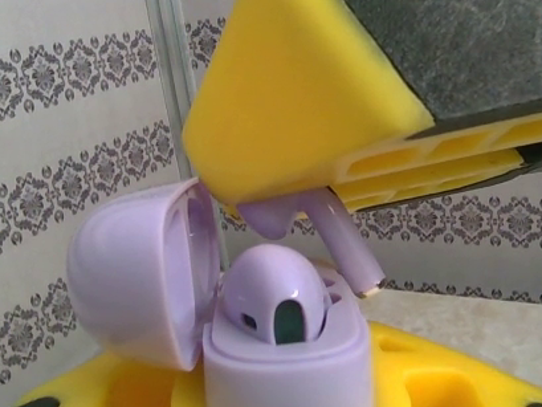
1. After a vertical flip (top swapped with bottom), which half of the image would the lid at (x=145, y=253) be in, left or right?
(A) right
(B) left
B
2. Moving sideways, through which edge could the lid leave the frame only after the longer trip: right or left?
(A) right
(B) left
A
